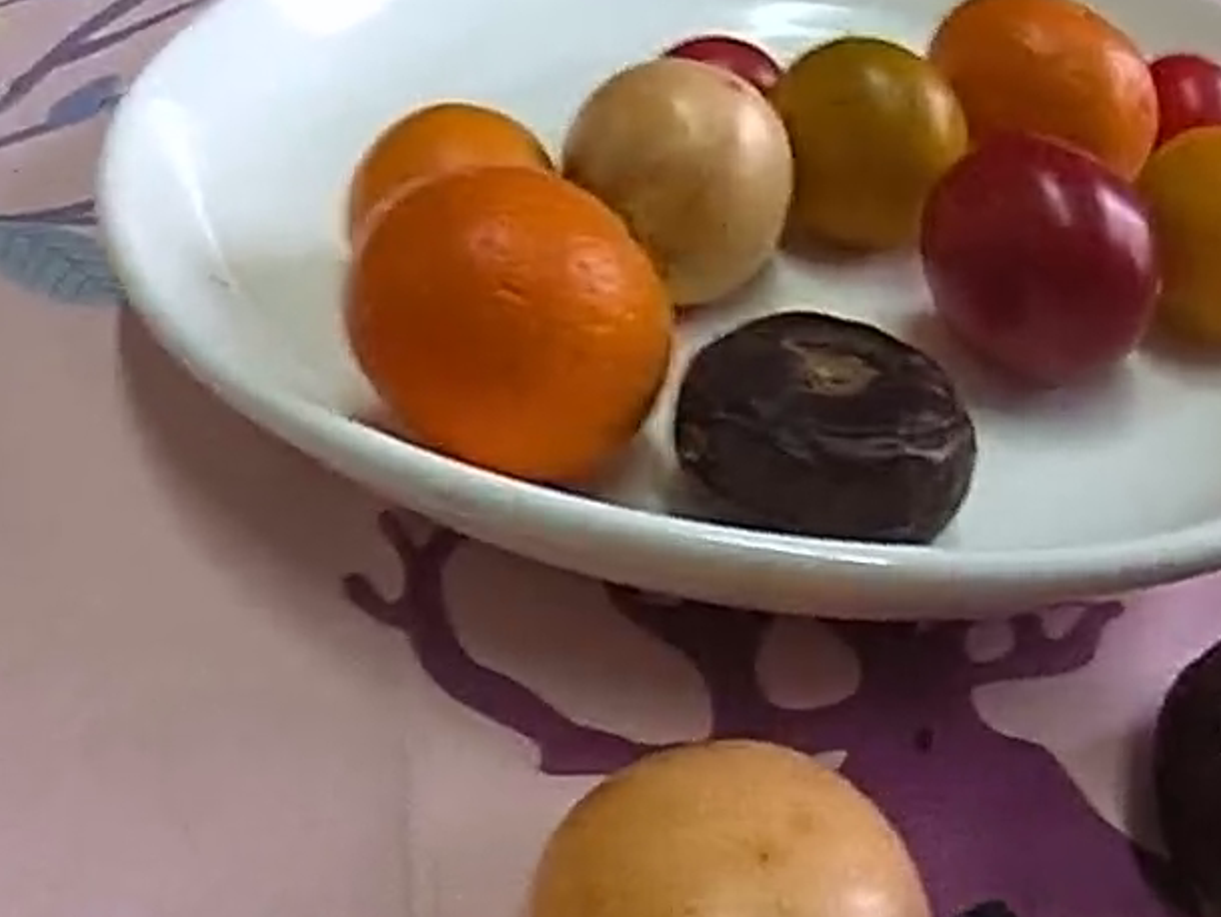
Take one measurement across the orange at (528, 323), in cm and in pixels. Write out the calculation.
True size ≈ 4.2 cm
Edges: (352, 257), (665, 375)
Apparent size = √((665 - 352)² + (375 - 257)²) = 335 px
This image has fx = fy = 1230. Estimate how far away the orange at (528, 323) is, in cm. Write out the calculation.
Distance = focal length × true size / apparent size = 1230 × 4.2 / 335 = 15.4 cm
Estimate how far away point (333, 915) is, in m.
0.144
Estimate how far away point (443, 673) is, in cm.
16.5
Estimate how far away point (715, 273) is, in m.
0.187
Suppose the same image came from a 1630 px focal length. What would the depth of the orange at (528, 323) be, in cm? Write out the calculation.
Distance = focal length × true size / apparent size = 1630 × 4.2 / 335 = 20.4 cm
